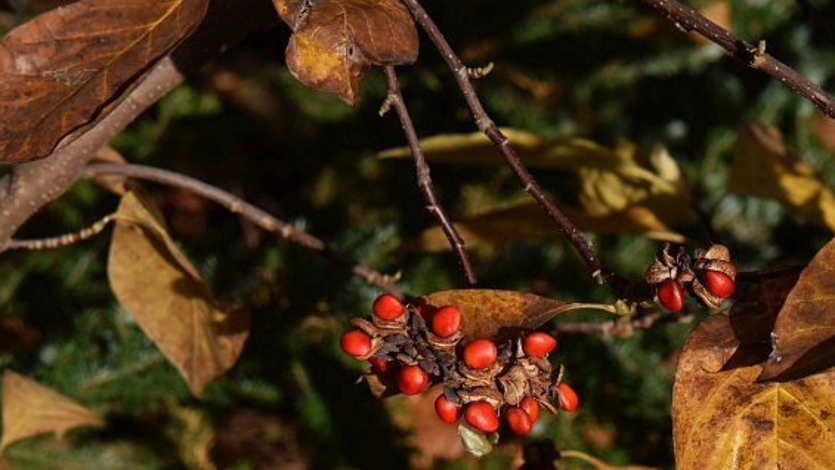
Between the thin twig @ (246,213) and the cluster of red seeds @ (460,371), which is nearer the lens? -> the cluster of red seeds
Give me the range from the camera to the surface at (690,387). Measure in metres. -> around 0.384 metres
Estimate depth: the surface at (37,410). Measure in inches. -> around 22.2 inches
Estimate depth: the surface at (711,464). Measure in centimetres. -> around 38.6 centimetres
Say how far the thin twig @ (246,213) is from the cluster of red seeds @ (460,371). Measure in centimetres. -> around 13.6 centimetres
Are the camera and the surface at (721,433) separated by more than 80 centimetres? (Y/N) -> N
